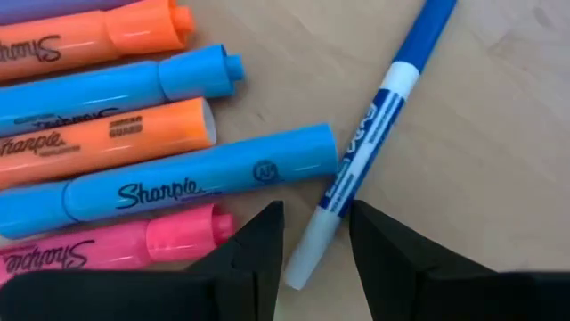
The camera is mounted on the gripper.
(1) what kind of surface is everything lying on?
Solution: it's all on a plain, light tan surface.
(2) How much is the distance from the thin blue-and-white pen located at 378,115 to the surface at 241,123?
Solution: Around 1.9 in
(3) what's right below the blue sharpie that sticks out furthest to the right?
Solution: a pink sharpie is just below it.
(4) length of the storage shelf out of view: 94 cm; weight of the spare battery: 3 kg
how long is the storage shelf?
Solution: 94 cm
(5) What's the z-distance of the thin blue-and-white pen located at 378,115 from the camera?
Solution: Around 3.9 in
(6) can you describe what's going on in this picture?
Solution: a black gripper is reaching in from the bottom edge, with its two fingers on either side of a slim marker. to the left there's a row of chunky sharpie markers in bright colours, all lying roughly side by side.
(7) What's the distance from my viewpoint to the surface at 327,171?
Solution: Around 3.7 in
